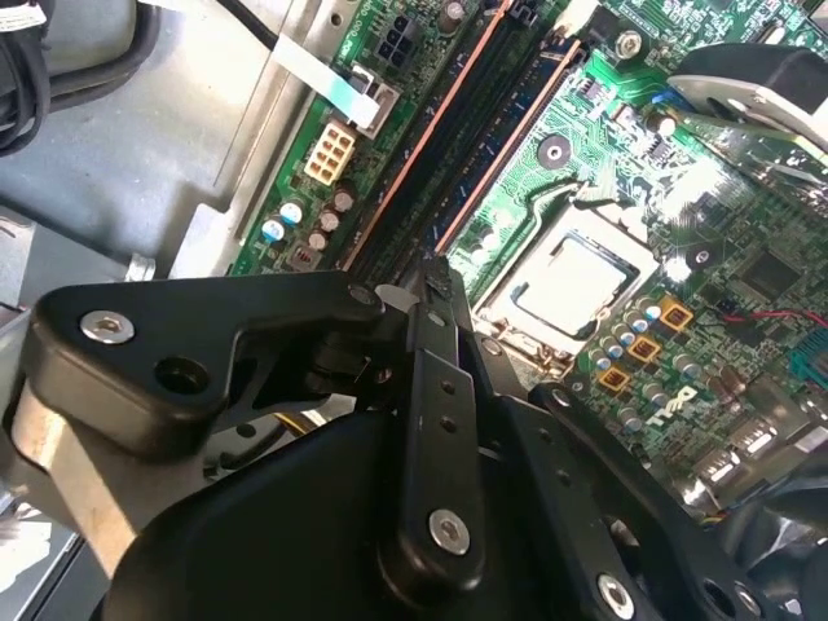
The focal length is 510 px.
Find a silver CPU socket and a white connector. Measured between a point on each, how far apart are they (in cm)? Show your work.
Silver CPU socket: pixel (575, 280), depth ≈ 20.0 cm
White connector: pixel (329, 153), depth ≈ 17.0 cm
Difference in the image plane ≈ 10.0 cm
Depth difference = 20.0 - 17.0 = 3.0 cm
Straight-line distance = √(difference in the image plane² + depth difference²) = √(10.0² + 3.0²) = 10.4 cm
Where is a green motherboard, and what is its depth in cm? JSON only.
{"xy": [725, 299], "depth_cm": 20.8}
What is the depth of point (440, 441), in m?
0.077
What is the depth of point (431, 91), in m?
0.169
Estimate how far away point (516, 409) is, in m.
0.096
